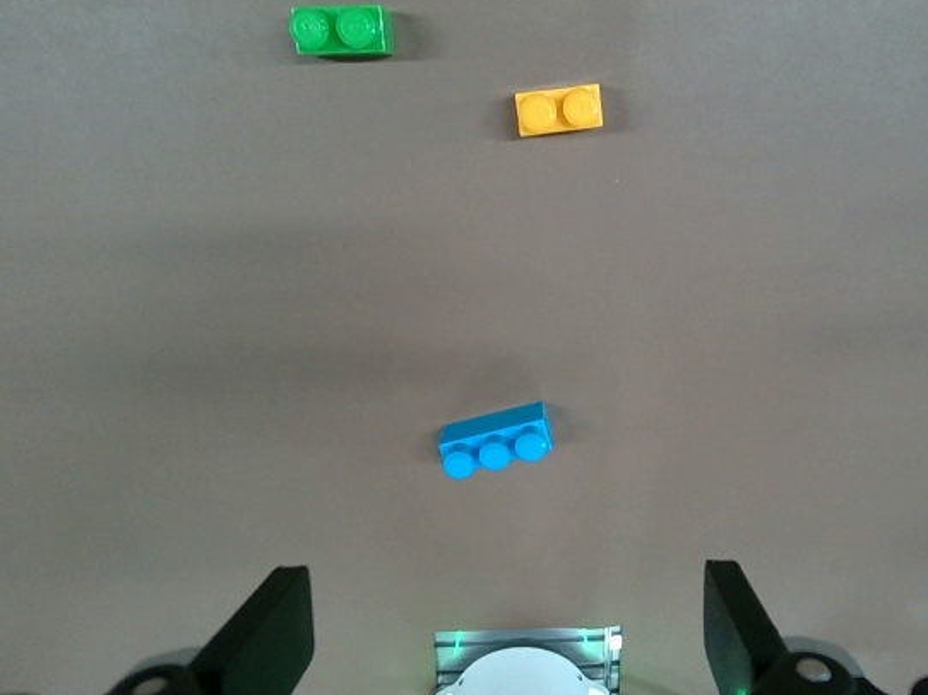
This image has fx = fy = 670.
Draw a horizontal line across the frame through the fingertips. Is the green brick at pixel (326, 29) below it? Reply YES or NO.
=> NO
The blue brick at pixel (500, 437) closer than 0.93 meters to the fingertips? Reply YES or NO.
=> YES
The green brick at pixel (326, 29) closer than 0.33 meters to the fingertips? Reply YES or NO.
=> NO
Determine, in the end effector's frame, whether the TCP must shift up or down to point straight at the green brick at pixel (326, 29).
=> up
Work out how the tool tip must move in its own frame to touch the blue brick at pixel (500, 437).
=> 0.036 meters to the left; 0.072 meters down; 0.406 meters forward
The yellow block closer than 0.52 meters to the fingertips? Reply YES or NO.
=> YES
